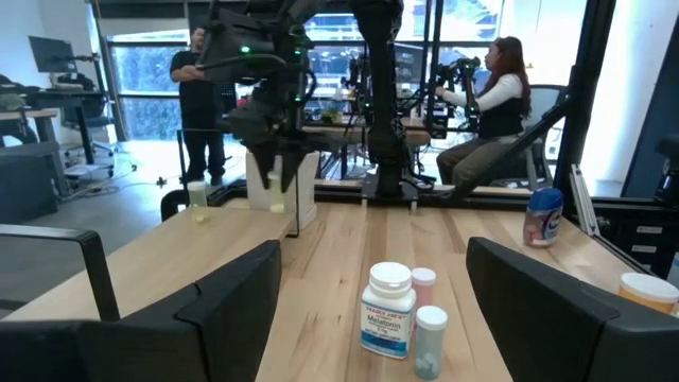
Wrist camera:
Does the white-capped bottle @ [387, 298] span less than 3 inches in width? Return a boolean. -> true
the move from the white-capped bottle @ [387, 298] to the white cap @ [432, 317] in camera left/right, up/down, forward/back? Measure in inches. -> right by 1.4 inches, down by 0.4 inches, back by 0.8 inches
